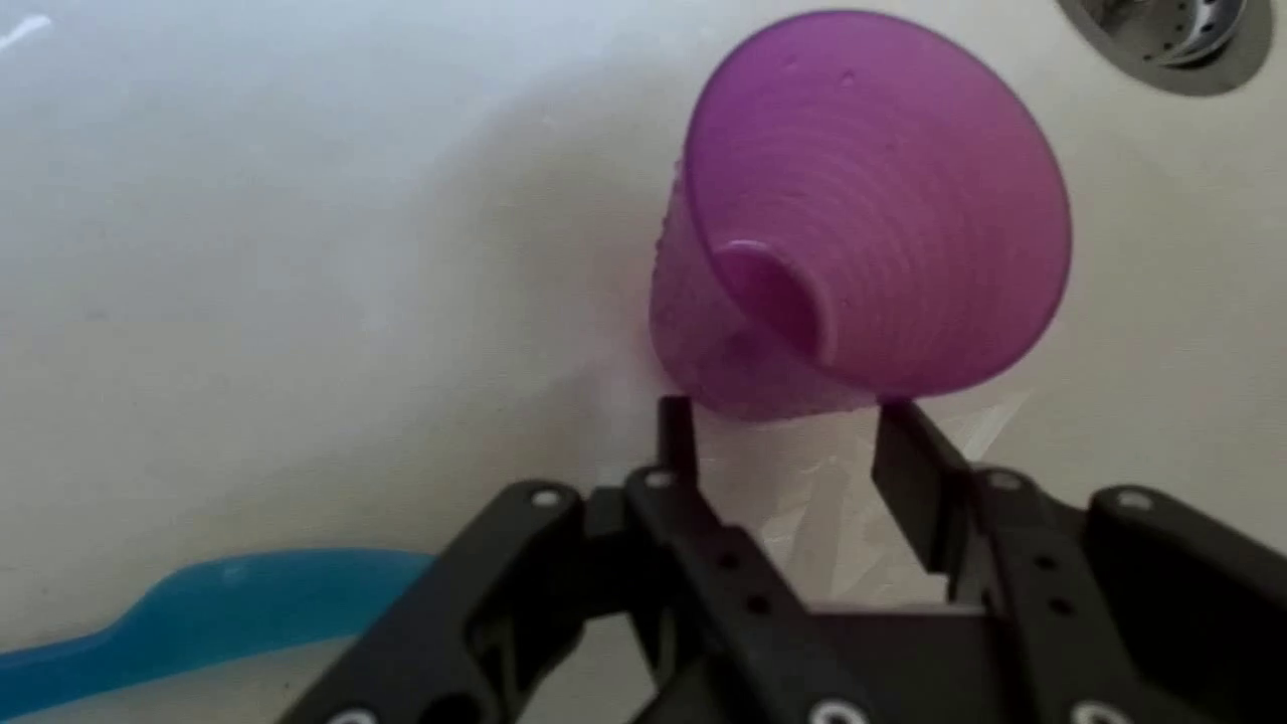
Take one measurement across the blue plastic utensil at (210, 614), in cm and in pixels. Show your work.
Physical size ≈ 2.2 cm
Edges: (198, 564), (221, 660)
Apparent size = √((221 - 198)² + (660 - 564)²) = 99 px
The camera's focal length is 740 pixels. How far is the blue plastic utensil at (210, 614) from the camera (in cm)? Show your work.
Distance from the camera = focal length × physical size / apparent size = 740 × 2.2 / 99 = 16.4 cm
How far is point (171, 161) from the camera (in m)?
0.187
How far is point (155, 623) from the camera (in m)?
0.162
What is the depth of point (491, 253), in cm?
20.1
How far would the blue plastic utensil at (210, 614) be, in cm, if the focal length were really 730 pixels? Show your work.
Distance from the camera = focal length × physical size / apparent size = 730 × 2.2 / 99 = 16.2 cm
